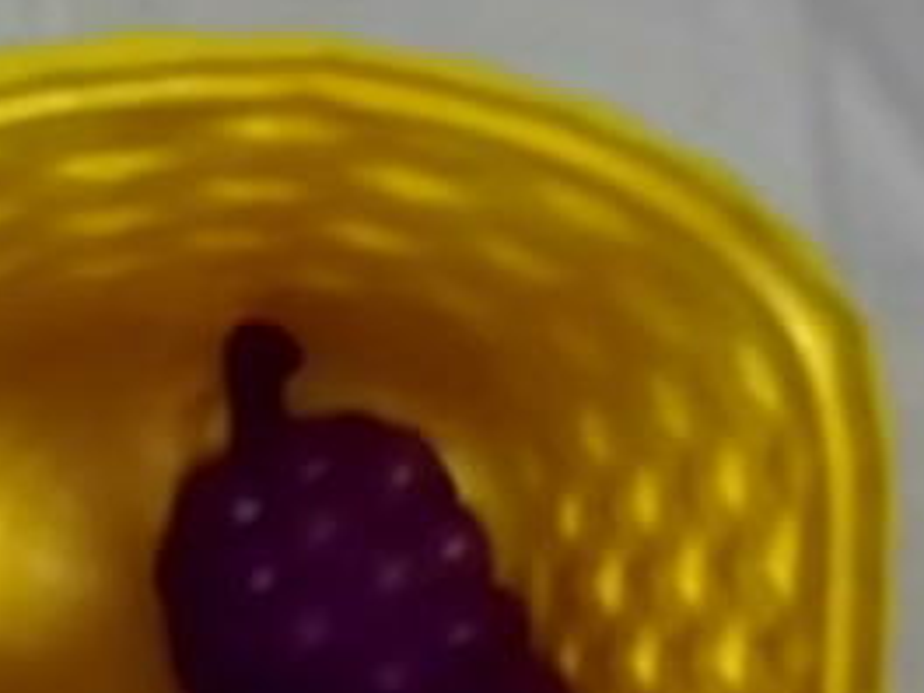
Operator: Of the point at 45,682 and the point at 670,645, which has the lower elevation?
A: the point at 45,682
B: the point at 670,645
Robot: A: the point at 45,682
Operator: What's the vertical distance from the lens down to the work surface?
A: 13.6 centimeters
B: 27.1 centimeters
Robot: B: 27.1 centimeters
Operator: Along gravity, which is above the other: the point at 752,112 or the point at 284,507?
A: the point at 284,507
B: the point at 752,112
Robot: A: the point at 284,507
